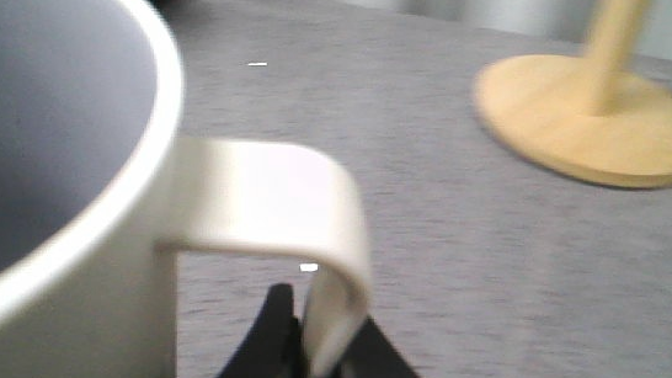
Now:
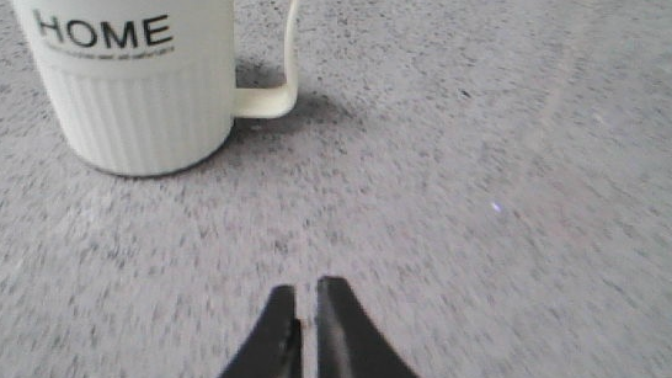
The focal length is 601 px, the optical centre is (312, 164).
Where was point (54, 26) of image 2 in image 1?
out of view
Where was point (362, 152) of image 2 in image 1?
out of view
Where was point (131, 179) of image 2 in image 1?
out of view
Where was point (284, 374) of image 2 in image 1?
on the gripper
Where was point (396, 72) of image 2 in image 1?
out of view
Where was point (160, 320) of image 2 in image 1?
out of view
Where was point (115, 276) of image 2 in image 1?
out of view
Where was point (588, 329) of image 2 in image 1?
out of view
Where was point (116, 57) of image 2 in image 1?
out of view
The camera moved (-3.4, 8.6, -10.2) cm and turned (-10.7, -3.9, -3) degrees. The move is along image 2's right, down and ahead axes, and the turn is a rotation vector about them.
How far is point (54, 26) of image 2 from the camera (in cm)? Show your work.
Match in image 1: out of view, so can't triangulate
Depth: about 18.6 cm
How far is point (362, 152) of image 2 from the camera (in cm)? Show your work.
Match in image 1: out of view, so can't triangulate
Depth: about 27.1 cm
